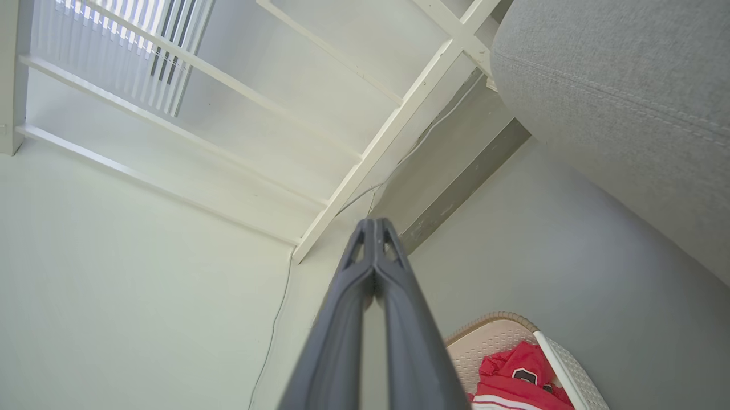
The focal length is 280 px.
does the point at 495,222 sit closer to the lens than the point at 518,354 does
No
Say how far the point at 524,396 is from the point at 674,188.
About 0.347 m, straight-line.
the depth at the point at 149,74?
Somewhere near 0.763 m.
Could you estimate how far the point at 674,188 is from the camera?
I'd estimate 0.176 m.
